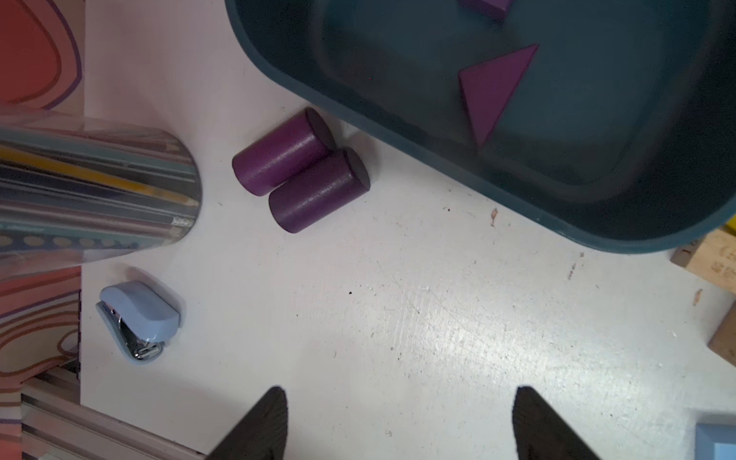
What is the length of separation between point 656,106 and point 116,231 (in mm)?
320

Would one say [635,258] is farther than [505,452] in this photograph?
No

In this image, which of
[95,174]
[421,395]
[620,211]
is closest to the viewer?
[620,211]

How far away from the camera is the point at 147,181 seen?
8.74 inches

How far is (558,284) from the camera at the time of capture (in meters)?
0.190

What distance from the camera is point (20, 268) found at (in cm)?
18.0

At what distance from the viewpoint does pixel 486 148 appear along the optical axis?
0.187 metres

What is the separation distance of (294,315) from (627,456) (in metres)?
0.238

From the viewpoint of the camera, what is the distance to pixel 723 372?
169mm

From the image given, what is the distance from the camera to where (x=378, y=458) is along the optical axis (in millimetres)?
243

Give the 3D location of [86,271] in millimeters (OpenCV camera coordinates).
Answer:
(-238, 32, 301)

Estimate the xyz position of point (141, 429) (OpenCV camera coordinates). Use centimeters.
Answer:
(-19.9, 16.7, 31.1)

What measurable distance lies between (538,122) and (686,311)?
0.135 metres

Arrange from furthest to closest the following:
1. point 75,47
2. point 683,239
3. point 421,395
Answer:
1. point 75,47
2. point 421,395
3. point 683,239

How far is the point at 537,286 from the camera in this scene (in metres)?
0.193

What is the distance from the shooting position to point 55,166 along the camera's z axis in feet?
0.593

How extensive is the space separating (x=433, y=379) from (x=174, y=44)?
290mm

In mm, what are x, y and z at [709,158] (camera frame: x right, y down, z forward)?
(149, -29, 126)

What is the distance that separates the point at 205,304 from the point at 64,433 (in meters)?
0.211

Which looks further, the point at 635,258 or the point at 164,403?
the point at 164,403

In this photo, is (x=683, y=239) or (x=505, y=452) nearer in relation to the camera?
(x=683, y=239)

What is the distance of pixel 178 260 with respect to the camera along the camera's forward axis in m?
0.271

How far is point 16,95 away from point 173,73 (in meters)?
0.153
